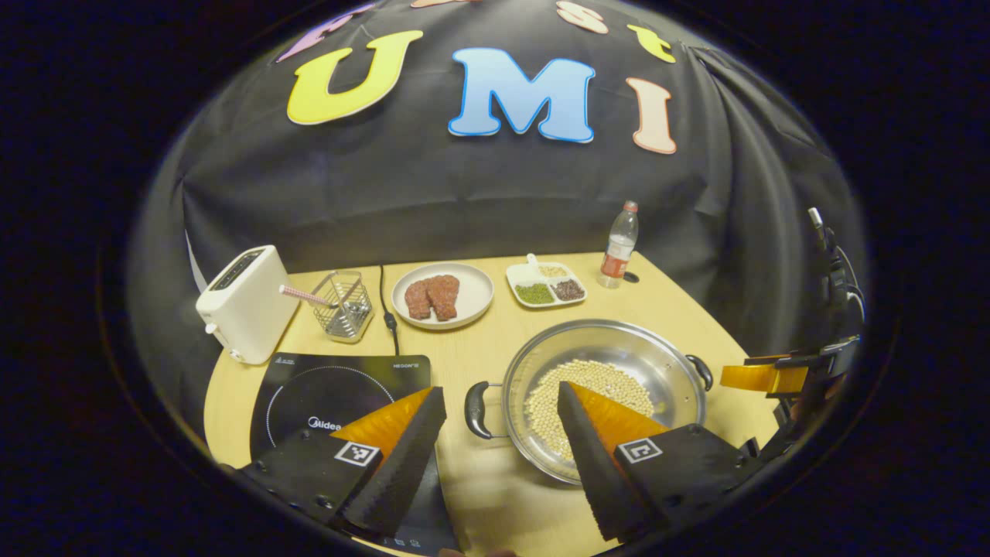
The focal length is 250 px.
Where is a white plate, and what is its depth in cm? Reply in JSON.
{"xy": [476, 292], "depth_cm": 55.1}
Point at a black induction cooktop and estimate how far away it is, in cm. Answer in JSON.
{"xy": [321, 391], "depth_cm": 24.9}
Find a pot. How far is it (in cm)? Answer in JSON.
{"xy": [606, 341], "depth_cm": 35.9}
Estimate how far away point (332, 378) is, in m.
0.275
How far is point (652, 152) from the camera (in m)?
0.553
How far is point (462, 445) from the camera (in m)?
0.256
